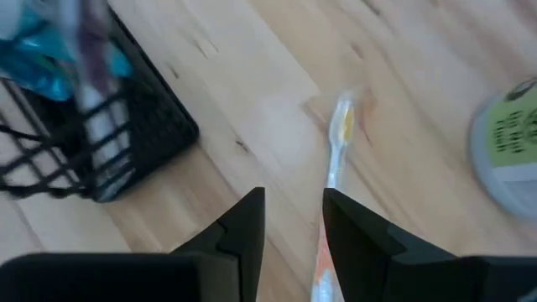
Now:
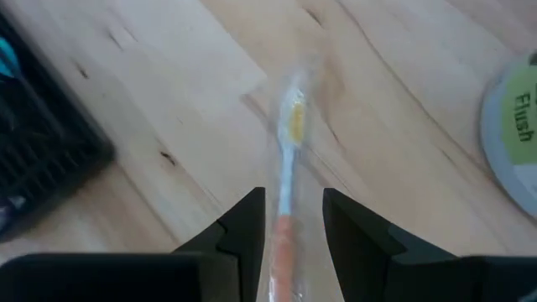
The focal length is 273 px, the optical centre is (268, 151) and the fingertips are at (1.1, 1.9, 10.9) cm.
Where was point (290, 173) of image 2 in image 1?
[337, 165]
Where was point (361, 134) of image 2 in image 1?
[389, 141]
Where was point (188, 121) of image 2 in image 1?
[258, 118]
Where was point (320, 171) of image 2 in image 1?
[359, 167]
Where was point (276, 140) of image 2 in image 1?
[327, 139]
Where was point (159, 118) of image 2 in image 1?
[235, 114]
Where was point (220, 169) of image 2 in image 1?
[282, 157]
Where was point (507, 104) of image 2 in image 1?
[489, 126]
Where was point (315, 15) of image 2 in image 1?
[355, 48]
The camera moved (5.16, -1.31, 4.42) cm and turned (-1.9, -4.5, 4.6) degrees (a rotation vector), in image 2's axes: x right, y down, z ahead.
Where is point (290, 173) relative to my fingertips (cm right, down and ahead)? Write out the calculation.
In image 1: (337, 165)
Lens distortion: small
With the camera's turn undone = (337, 165) rotated by (1.9, 4.5, -4.6) degrees = (361, 150)
Shift in x = 361 - 290 = 71 px
Pixels from centre = 361 - 268 = 93 px
Depth = (focal length * move right - pixels from centre * move ahead) / shift = (273 * 5.16 - 93 * 4.42) / 71 = (1408.68 - 411.06) / 71 = 997.62 / 71 = 14.1 cm
Right of the camera = (x - centre x) * depth / focal length = (290 - 268) * 14.1 / 273 = 1.1 cm
Down from the camera = (y - centre y) * depth / focal length = (173 - 151) * 14.1 / 273 = 1.1 cm
From the fingertips = (right, down, depth) - fingertips = (1.1, 1.1, 14.1) - (1.1, 1.9, 10.9) = (0.0, -0.8, 3.2) cm
Between the fingers? no
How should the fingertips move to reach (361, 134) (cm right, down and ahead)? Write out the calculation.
In image 1: (389, 141)
Lens distortion: small
With the camera's turn undone = (389, 141) rotated by (1.9, 4.5, -4.6) degrees = (414, 120)
Shift in x = 414 - 361 = 53 px
Pixels from centre = 414 - 268 = 146 px
Depth = (focal length * move right - pixels from centre * move ahead) / shift = (273 * 5.16 - 146 * 4.42) / 53 = (1408.68 - 645.32) / 53 = 763.36 / 53 = 14.4 cm
Right of the camera = (x - centre x) * depth / focal length = (361 - 268) * 14.4 / 273 = 4.9 cm
Down from the camera = (y - centre y) * depth / focal length = (134 - 151) * 14.4 / 273 = -0.9 cm
From the fingertips = (right, down, depth) - fingertips = (4.9, -0.9, 14.4) - (1.1, 1.9, 10.9) = (3.8, -2.8, 3.5) cm
Between the fingers? no
